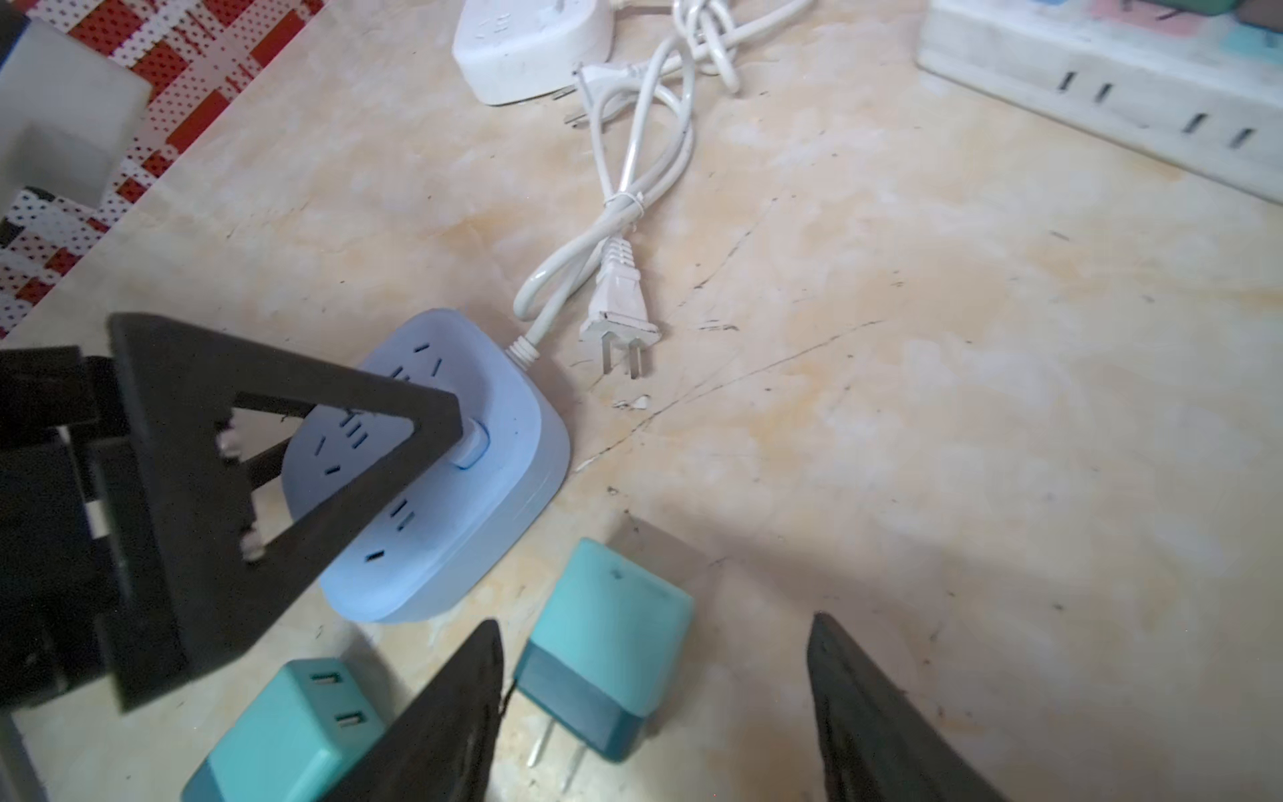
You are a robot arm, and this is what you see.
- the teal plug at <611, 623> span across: 0.042 meters
